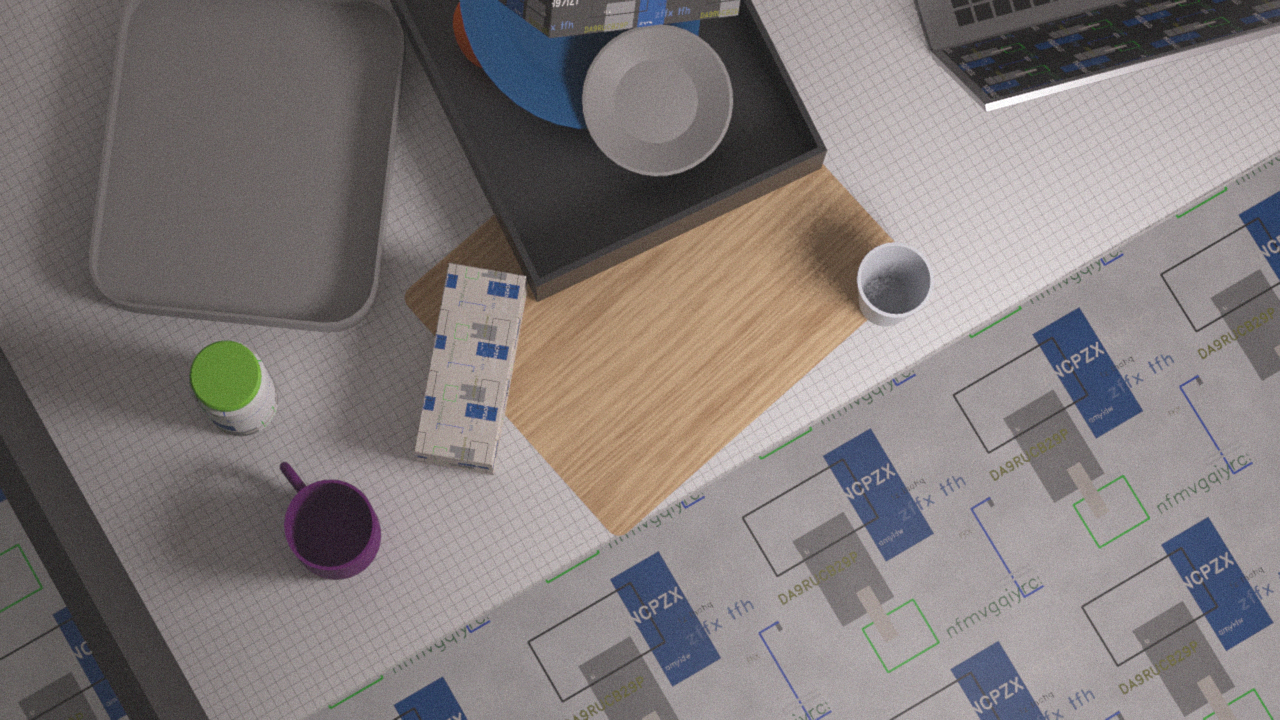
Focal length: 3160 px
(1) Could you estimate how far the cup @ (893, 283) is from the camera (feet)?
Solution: Approximately 9.8 ft.
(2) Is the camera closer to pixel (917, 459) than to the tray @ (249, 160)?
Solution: No.
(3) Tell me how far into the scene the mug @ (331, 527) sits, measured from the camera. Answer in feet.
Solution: Approximately 9.7 ft.
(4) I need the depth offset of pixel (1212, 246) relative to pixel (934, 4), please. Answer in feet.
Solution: Approximately 2.0 ft.
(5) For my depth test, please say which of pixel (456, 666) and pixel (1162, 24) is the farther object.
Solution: Pixel (456, 666).
